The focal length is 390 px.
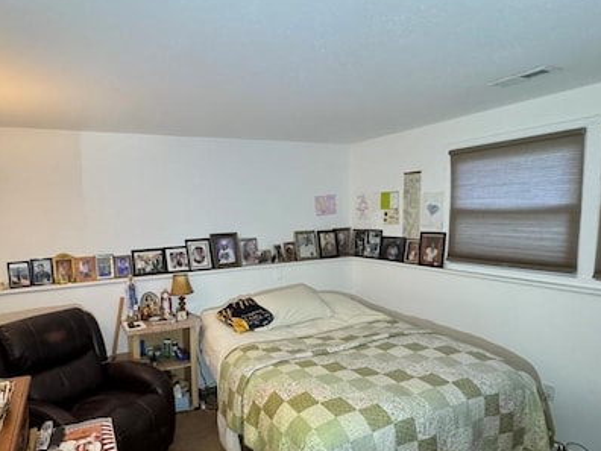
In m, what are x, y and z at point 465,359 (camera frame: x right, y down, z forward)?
(0.97, 0.82, 2.50)

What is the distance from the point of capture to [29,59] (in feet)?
5.30

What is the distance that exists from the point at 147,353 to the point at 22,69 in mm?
2283

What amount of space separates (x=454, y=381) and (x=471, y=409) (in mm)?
150

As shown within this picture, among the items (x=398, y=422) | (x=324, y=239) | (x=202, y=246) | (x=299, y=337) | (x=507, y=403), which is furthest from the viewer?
(x=324, y=239)

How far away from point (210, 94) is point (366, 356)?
1.90 meters

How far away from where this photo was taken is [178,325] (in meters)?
3.04

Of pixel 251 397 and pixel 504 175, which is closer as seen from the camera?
pixel 251 397

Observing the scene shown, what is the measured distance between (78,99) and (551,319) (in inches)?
129

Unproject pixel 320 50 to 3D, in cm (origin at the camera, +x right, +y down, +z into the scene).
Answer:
(7, -74, 180)

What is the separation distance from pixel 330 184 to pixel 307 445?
2.95 m

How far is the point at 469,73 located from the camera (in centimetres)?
227

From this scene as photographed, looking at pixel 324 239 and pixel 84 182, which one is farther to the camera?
pixel 324 239

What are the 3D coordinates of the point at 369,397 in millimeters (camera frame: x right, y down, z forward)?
(342, 898, 2046)

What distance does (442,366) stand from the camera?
239 centimetres

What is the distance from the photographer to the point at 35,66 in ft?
5.53

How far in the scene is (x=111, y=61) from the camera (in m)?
1.71

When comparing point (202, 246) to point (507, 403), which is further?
point (202, 246)

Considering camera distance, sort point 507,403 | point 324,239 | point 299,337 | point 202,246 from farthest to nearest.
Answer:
point 324,239 > point 202,246 > point 299,337 > point 507,403

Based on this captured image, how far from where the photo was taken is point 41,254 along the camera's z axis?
9.38 ft

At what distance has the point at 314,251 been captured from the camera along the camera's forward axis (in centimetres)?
419

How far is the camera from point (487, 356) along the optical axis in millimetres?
2563

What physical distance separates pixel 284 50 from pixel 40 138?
2.25 metres
